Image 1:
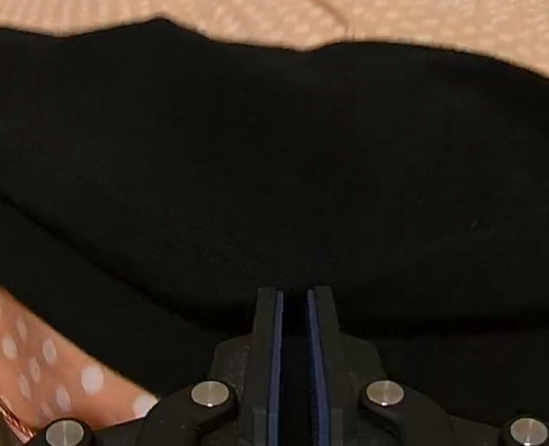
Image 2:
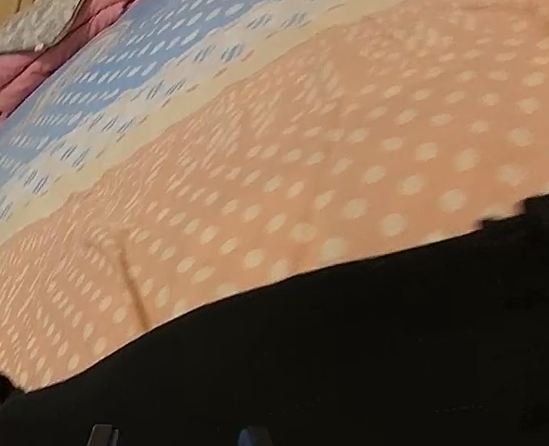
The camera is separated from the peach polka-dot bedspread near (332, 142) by 23.0 centimeters.
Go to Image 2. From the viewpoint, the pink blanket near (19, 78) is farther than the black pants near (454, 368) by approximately 123.8 centimeters.
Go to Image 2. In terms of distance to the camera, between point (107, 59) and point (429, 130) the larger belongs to point (107, 59).
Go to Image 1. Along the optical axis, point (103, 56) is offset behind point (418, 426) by 15.6 centimeters.
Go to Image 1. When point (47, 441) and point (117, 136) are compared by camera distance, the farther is point (117, 136).
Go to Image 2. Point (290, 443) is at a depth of 12.3 centimeters.
